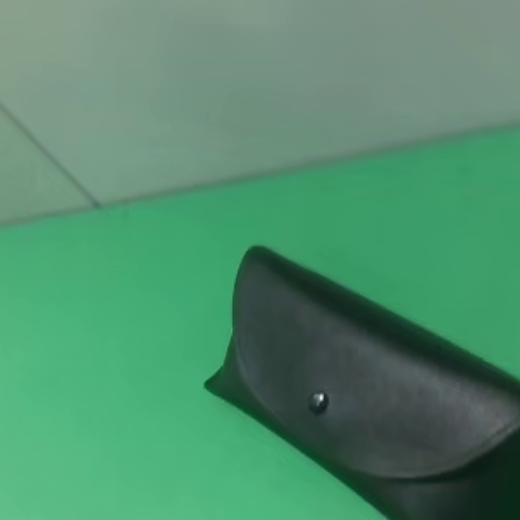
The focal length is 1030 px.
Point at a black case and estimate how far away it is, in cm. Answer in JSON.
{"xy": [458, 450], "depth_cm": 37.1}
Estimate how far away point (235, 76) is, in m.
0.51
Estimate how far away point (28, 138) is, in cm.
59.0
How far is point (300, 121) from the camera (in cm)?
52.5
